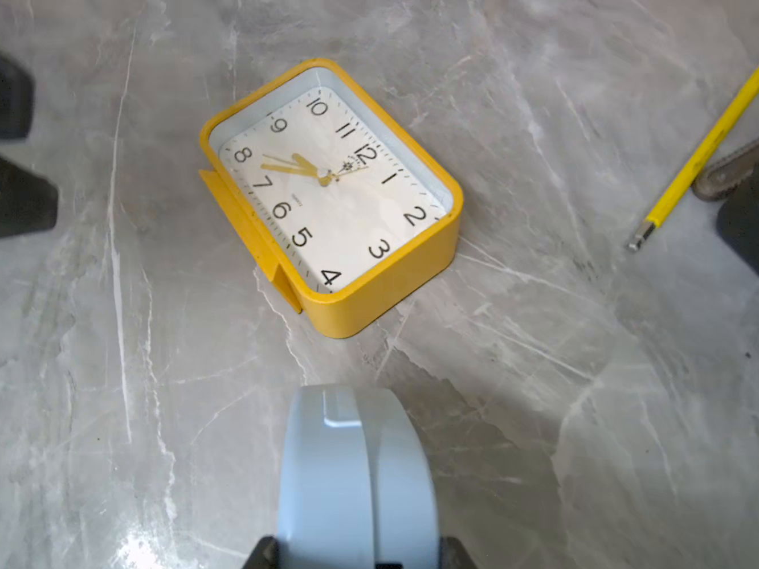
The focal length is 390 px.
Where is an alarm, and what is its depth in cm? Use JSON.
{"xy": [340, 203], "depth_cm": 21.6}
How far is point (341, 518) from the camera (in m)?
0.09
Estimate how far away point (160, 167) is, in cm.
28.0
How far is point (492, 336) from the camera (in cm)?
21.0
